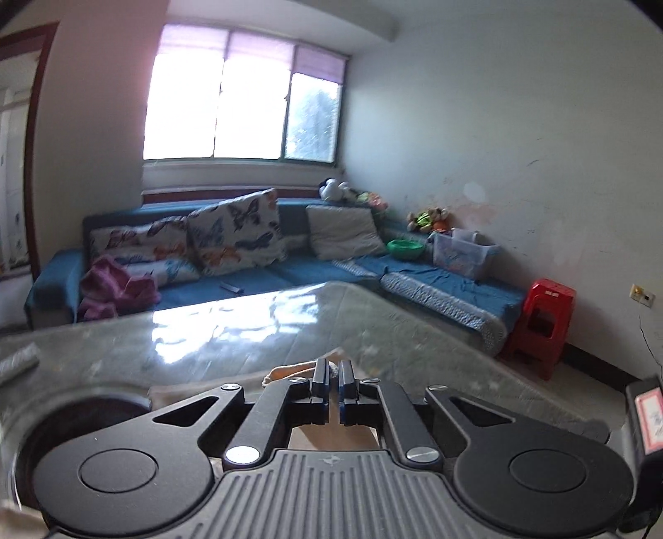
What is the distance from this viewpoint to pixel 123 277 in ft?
4.129

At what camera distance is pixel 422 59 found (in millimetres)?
2103

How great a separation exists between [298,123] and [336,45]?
3.245 ft

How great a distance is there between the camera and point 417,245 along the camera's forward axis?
2.291 m

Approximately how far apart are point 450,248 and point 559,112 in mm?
1327

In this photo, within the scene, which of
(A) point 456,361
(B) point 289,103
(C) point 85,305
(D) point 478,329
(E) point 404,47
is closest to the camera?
(A) point 456,361

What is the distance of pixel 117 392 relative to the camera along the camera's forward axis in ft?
1.105

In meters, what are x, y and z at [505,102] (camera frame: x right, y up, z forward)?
(1.257, 1.392, 1.692)

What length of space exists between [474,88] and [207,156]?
2.370m

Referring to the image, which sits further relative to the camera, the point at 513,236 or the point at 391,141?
the point at 391,141

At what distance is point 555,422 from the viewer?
0.345 meters

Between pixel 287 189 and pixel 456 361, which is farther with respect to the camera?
pixel 287 189

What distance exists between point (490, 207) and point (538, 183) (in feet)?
1.414

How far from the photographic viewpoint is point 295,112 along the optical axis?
2.817 m

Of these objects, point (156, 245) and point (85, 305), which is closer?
point (85, 305)

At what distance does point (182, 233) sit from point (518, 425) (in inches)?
75.56

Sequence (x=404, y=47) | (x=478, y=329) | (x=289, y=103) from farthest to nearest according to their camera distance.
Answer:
(x=289, y=103) > (x=404, y=47) > (x=478, y=329)

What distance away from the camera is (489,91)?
175.3 centimetres

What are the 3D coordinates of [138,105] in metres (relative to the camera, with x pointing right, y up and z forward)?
(-1.228, 1.170, 1.383)

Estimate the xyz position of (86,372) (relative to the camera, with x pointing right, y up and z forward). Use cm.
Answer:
(-38.2, -12.3, 35.2)

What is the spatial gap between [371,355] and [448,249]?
1806mm

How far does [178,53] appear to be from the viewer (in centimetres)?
185.4

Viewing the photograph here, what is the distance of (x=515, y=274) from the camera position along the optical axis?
6.434ft
